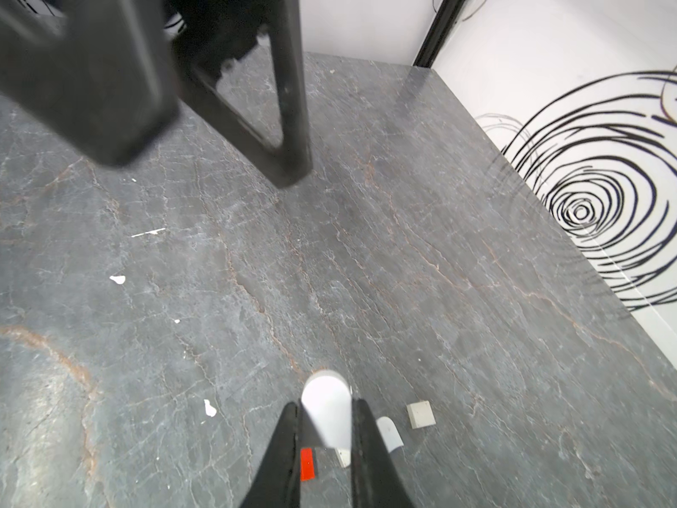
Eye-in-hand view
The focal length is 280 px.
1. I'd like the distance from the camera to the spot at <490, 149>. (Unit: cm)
It's 51.0 cm away.
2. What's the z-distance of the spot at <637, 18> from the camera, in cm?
It's about 39.2 cm away.
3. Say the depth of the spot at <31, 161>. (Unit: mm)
I'd estimate 236 mm.
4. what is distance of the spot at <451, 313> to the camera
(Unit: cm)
Estimated at 29.9 cm.
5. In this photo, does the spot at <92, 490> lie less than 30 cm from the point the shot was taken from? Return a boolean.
True
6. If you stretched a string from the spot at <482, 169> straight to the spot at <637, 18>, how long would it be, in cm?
I'd say 24.1 cm.
